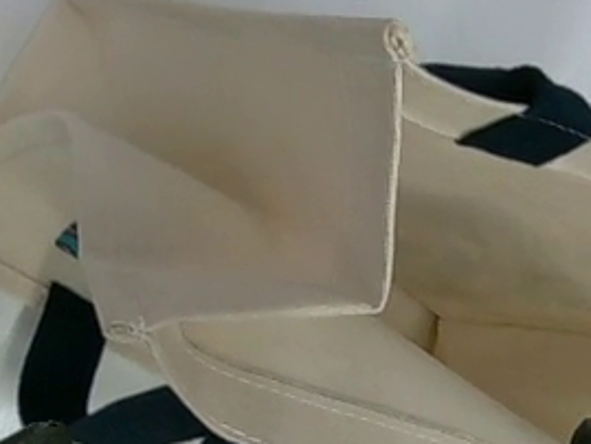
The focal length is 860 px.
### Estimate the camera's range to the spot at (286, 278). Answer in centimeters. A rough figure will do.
24

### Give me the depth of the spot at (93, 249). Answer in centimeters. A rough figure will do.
25

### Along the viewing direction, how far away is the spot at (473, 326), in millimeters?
554

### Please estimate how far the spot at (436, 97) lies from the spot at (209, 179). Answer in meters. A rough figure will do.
0.09

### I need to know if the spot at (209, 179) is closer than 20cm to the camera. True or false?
False.

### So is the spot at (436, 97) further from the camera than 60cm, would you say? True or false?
False.

